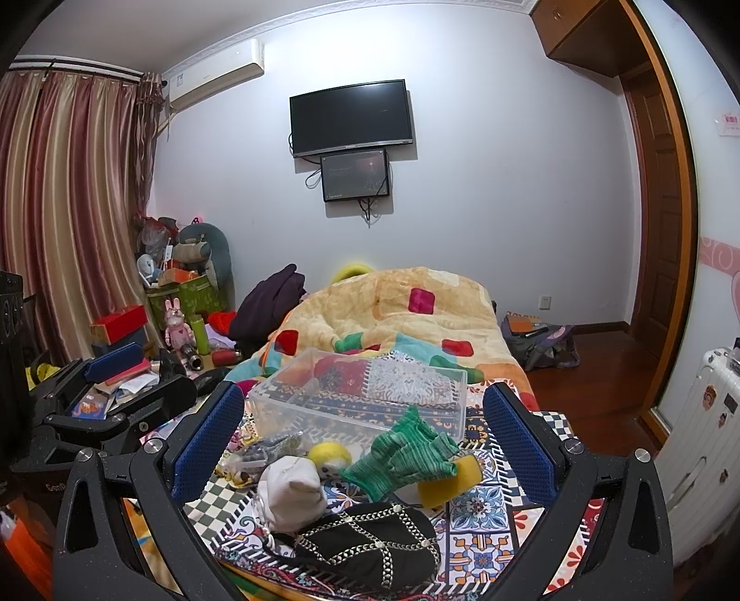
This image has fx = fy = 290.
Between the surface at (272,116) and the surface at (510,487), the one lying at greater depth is the surface at (272,116).
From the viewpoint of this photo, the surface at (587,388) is 113.6 centimetres away.
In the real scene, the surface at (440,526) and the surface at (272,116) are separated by 209.6 centimetres, point to point.
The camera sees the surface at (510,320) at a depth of 158.3 centimetres.
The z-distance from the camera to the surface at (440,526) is 21.0 centimetres.
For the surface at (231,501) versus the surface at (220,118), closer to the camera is the surface at (231,501).
